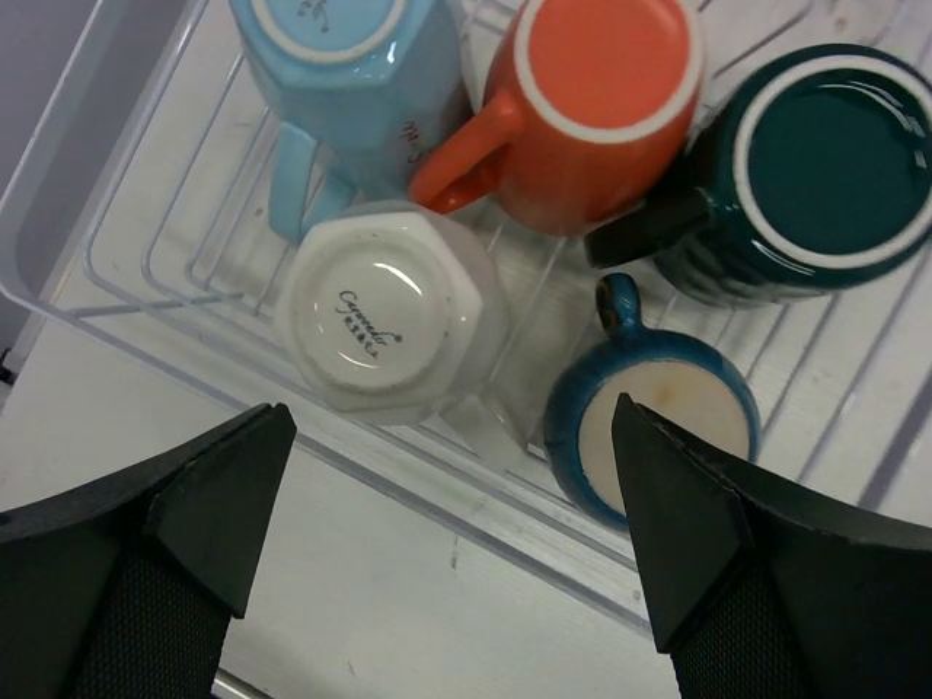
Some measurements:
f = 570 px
If you pull the dark green cup at 797,197 toward the centre of the photo, on which side of it are you, left or right? -> Left.
Would turning the camera left reduce the error in centring the dish rack at 179,254? -> Yes.
If the orange cup at 580,124 slides left in the image, does the sideways gap between it and the dark green cup at 797,197 get smaller? -> No.
To move the orange cup at 580,124 onto the spot of the white cup at 393,306 by the shortest path, which way does it go in the image, left or right? -> Left.
Suppose the image is cut in two down the middle and only the left piece is saved. Is the part of the dish rack at 179,254 in the saved piece? -> Yes.
